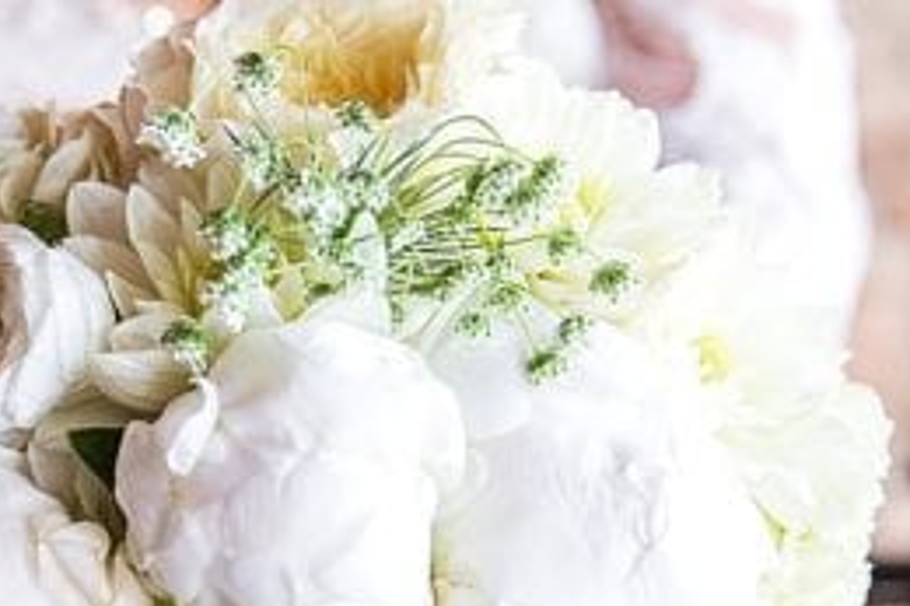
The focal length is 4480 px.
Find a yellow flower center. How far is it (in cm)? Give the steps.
Position in the image: (355, 57)
Endpoints: (285, 61), (421, 54)
Size in the image = sqrt((421 - 285)^2 + (61 - 54)^2) = 136 px
True size: about 3.3 cm
Depth = focal length * true size / size in the image = 4480 * 3.3 / 136 = 108.7 cm
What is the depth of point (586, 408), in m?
1.037
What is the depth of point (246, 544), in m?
1.012
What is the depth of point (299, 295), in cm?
104.5
